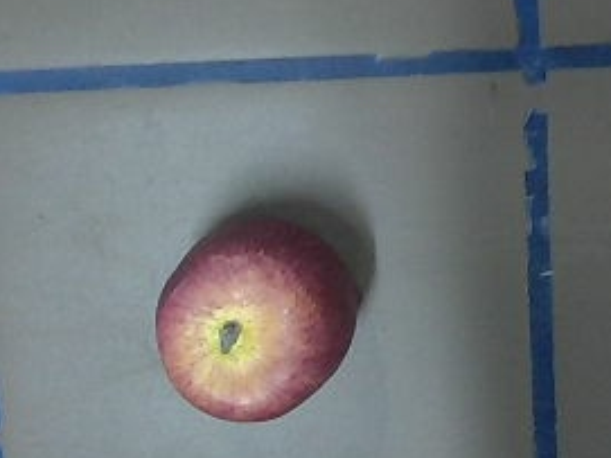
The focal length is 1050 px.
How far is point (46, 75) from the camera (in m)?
0.434
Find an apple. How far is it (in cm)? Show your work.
Location: (258, 303)
Edges: (180, 393), (327, 246)
Apparent span = √((327 − 180)² + (393 − 246)²) = 208 px
Actual span ≈ 7.9 cm
Distance = focal length × actual span / apparent span = 1050 × 7.9 / 208 = 39.9 cm
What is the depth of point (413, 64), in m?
0.428
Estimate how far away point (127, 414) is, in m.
0.457
